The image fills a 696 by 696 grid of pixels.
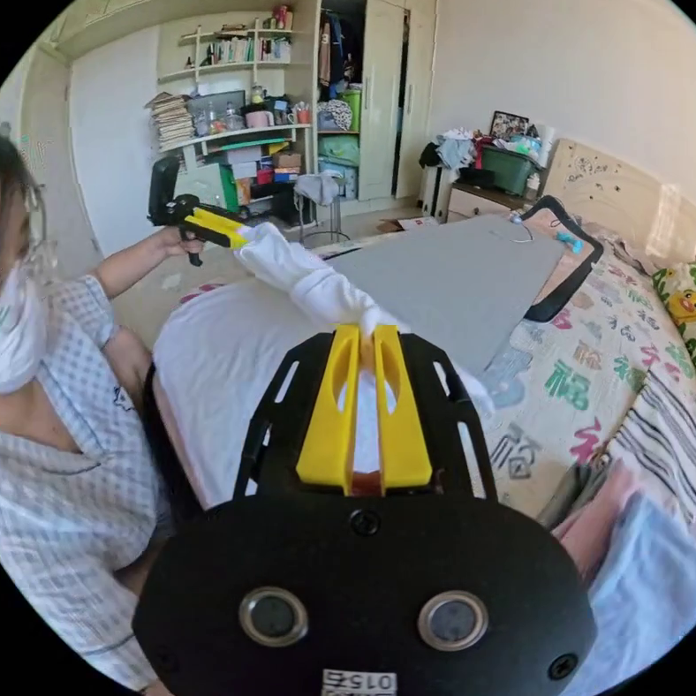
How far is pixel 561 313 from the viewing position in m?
0.476

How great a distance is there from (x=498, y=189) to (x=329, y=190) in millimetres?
1283

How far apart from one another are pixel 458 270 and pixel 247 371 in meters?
0.551

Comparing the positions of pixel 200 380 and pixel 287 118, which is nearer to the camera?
pixel 200 380

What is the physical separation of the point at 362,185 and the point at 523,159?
1.513 meters

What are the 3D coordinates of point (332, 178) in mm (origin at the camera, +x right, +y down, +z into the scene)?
(-122, -1122, 1428)

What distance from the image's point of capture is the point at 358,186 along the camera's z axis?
2.161m

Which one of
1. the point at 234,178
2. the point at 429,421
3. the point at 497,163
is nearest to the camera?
the point at 429,421

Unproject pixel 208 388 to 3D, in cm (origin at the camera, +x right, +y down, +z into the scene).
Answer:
(-20.3, 6.0, 33.2)

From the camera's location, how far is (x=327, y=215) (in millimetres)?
2192

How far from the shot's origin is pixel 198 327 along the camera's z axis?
1.373 ft

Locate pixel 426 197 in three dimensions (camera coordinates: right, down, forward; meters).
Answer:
(0.686, -1.343, 1.899)

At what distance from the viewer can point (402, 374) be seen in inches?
3.49

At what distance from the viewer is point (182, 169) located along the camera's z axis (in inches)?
53.99

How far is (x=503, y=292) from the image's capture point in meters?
0.526

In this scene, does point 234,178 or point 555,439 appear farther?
point 234,178

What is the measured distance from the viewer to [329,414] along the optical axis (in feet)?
0.252

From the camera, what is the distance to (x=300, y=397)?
8.3 centimetres

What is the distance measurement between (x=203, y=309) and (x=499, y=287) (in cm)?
69.0

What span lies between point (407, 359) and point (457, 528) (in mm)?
63

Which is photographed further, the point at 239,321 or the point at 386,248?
the point at 386,248

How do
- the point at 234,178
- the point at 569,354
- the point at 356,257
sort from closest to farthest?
the point at 569,354, the point at 356,257, the point at 234,178

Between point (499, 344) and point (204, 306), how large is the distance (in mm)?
590
